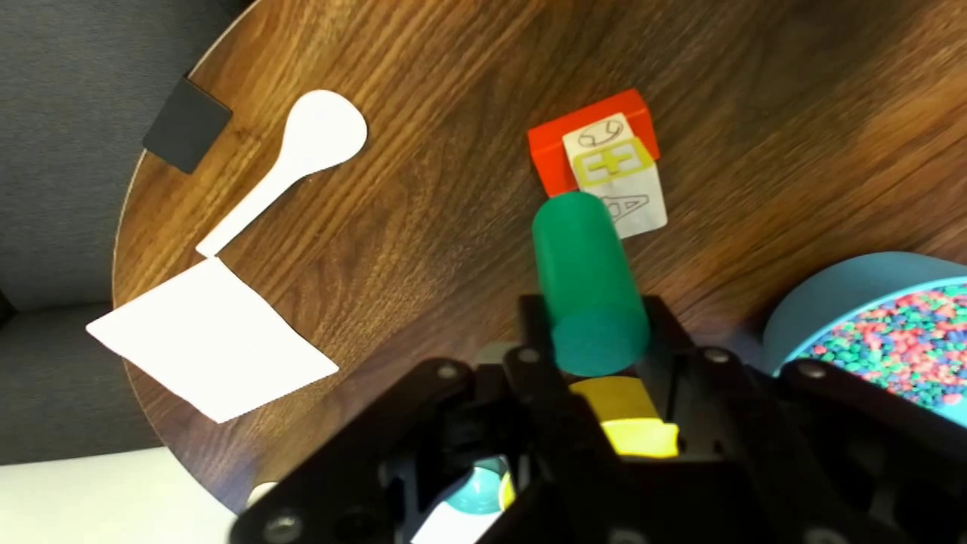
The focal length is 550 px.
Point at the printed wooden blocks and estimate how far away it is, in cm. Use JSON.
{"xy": [619, 177], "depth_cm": 21.9}
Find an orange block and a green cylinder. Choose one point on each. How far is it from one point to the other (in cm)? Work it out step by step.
Orange block: pixel (551, 153), depth ≈ 27.7 cm
Green cylinder: pixel (588, 275), depth ≈ 16.2 cm
Gap in the image plane ≈ 6.1 cm
Depth gap = 27.7 - 16.2 = 11.5 cm
Total distance = √(gap in the image plane² + depth gap²) = √(6.1² + 11.5²) = 13.0 cm
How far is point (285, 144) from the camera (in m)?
0.291
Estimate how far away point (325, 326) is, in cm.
38.6
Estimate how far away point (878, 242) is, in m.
0.352
